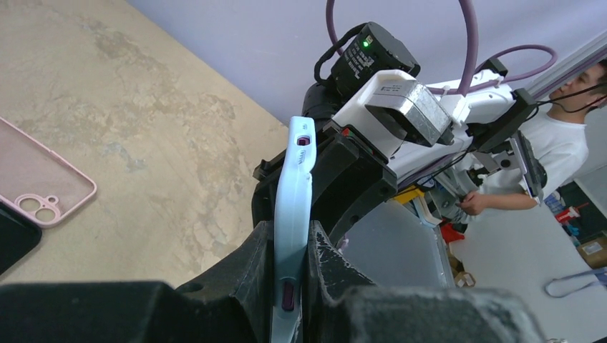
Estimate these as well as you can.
* **the pink case located at <39, 182> z distance from camera:** 33.7 cm
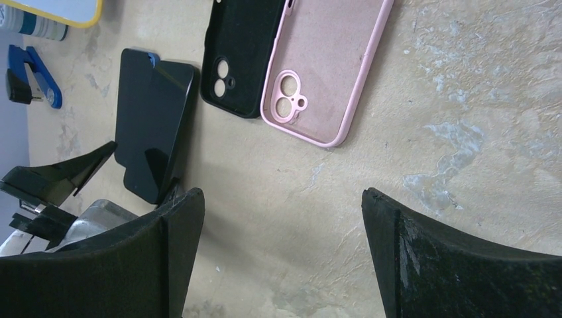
* **the empty pink case located at <325, 66> z distance from camera:** 21.2 cm
